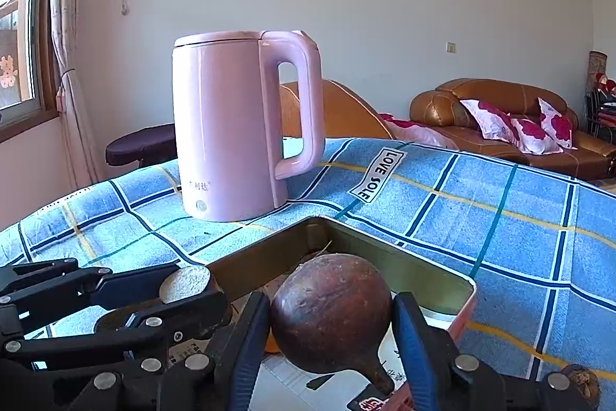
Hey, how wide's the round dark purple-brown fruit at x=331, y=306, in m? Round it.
0.04 m
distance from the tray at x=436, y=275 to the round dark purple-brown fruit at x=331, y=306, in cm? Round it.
13 cm
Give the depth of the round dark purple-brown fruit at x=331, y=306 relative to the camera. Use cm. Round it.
10 cm
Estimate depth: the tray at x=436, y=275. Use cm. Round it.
21 cm
